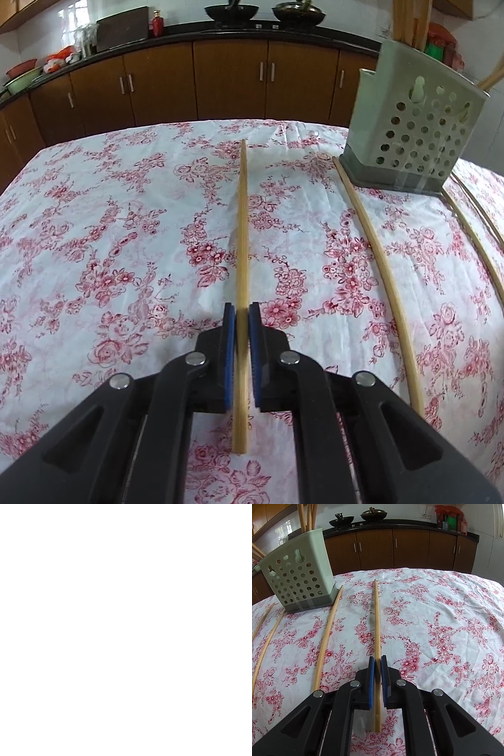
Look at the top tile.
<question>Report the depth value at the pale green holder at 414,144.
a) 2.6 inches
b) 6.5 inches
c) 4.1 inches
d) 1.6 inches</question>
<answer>b)</answer>
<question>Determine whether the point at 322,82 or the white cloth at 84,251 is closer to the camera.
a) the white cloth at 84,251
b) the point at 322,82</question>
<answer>a)</answer>
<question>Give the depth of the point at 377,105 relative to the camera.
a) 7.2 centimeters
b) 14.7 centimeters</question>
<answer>b)</answer>
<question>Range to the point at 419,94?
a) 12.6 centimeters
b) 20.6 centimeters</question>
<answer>a)</answer>
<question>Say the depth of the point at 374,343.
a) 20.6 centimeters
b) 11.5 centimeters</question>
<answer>b)</answer>
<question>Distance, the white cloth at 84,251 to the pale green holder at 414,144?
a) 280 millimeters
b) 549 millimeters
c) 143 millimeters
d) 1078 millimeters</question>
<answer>a)</answer>
